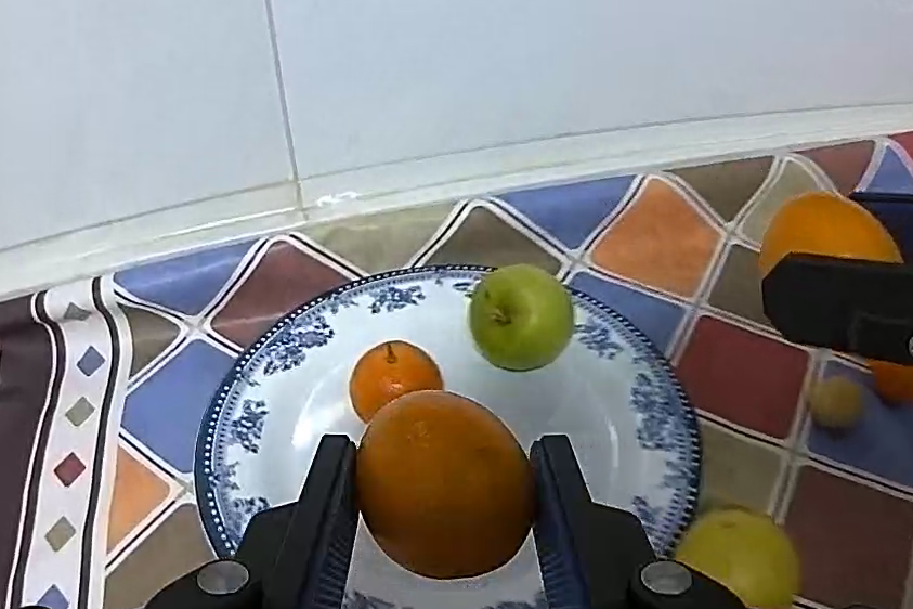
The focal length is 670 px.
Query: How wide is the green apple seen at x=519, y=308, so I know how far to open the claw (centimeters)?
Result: Roughly 4.9 cm
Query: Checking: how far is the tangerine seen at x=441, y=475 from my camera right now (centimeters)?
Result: Roughly 10.4 cm
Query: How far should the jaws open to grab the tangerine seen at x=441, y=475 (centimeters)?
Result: Roughly 3.0 cm
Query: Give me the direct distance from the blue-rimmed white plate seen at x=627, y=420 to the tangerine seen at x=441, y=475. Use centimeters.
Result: Roughly 20.2 cm
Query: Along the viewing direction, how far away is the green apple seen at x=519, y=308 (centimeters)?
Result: Roughly 29.7 cm
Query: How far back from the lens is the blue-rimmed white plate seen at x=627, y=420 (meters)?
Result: Roughly 0.286 m
